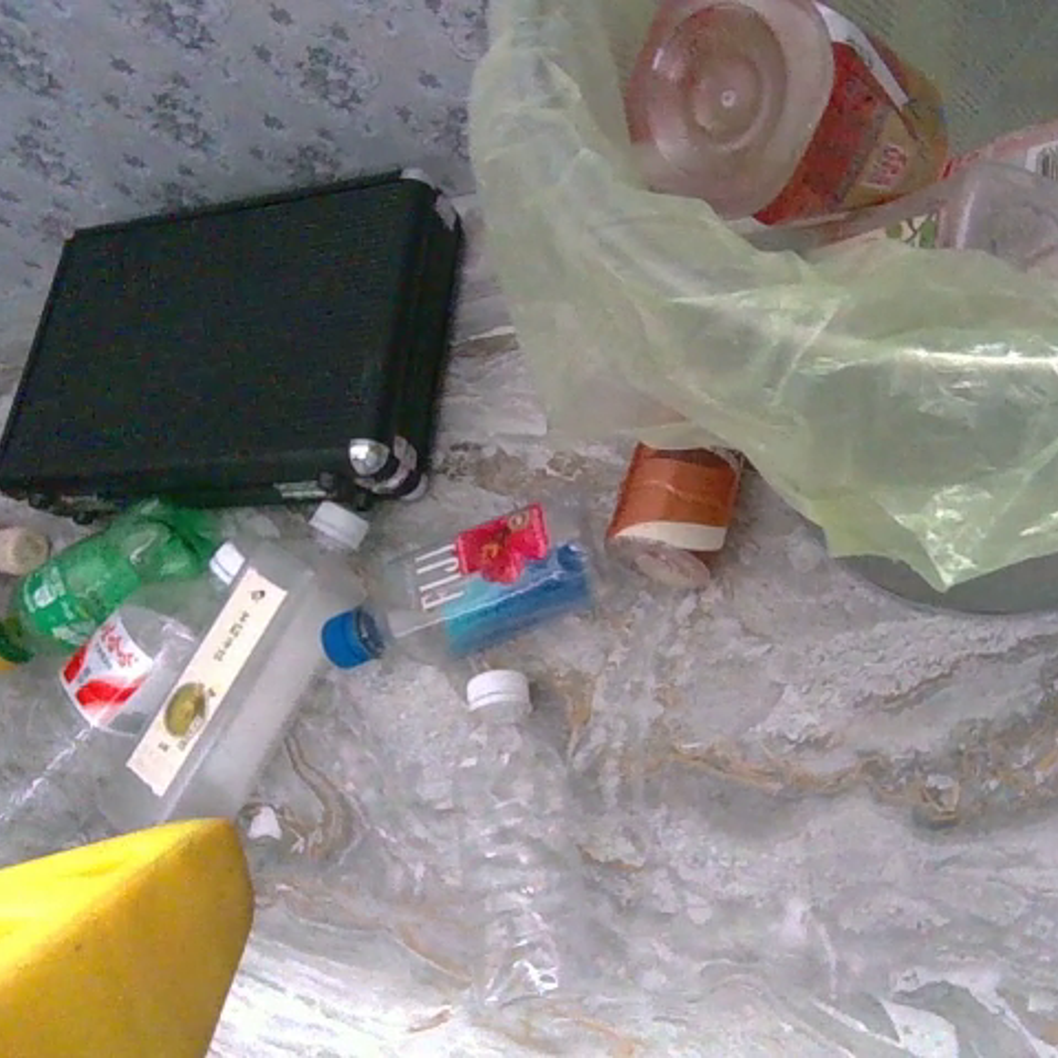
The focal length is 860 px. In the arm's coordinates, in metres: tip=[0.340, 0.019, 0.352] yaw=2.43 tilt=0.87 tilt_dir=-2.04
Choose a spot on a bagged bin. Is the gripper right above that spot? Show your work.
Bagged bin: at (873, 375)
Going straight down, the gripper lands at: (870, 873)
Error right in the image: about 0.028 m
Error up in the image: about 0.084 m
Image right, in the arm's axes = (cos(yaw), sin(yaw)) = (cos(2.43), sin(2.43)) = (-0.757, 0.653)
Image up, in the arm's axes = (-sin(yaw), cos(yaw)) = (-0.653, -0.757)
Move = error right * image right + error up * image up = 0.028 * (-0.757, 0.653) + 0.084 * (-0.653, -0.757) = (-0.076, -0.045) m
New position = tip + move = (0.340, 0.019) + (-0.076, -0.045) = (0.264, -0.026) m
Length of the move = sqrt((-0.076)^2 + (-0.045)^2) = 0.088 m
Lined up (within 0.02 m)? 0.088 >= 0.02, so no
